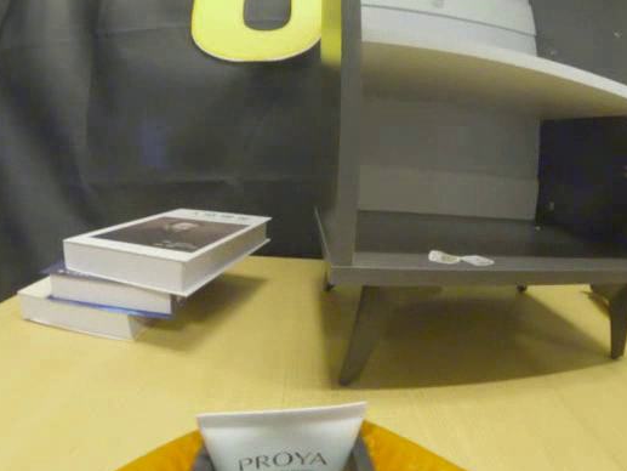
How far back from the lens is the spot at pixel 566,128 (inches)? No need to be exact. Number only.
9
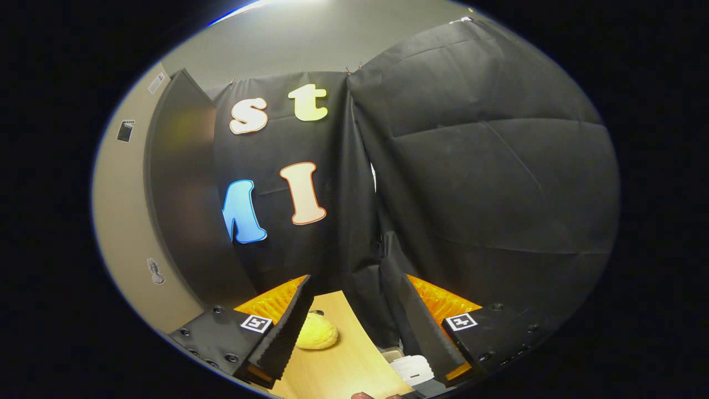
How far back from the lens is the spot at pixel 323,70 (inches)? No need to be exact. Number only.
33
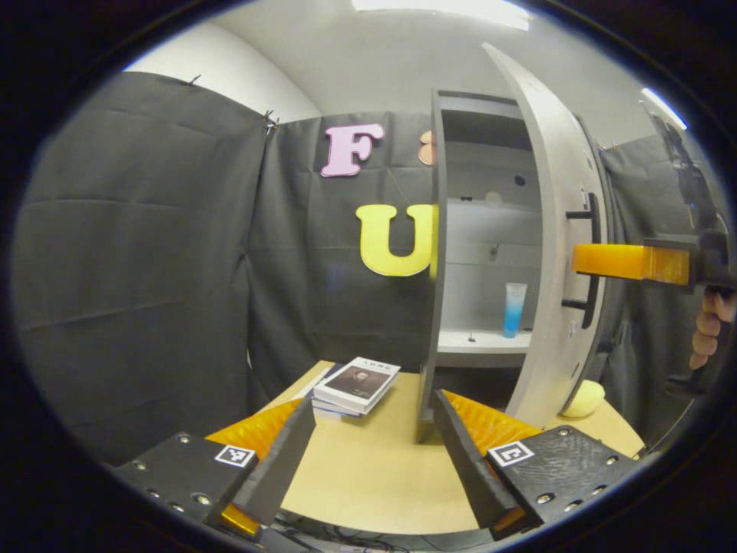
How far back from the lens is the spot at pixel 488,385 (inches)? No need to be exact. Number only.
25
